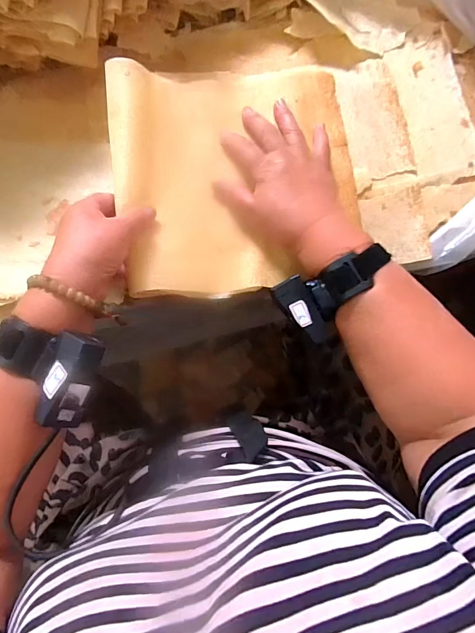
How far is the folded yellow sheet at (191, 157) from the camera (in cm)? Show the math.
Edge pixels: (112, 176), (354, 176)
Physical size ≈ 25.8 cm
Size in the image = 354 - 112 = 242 px
Focal length ≈ 370 px
Depth = focal length * physical size / size in the image = 370 * 25.8 / 242 = 39.4 cm
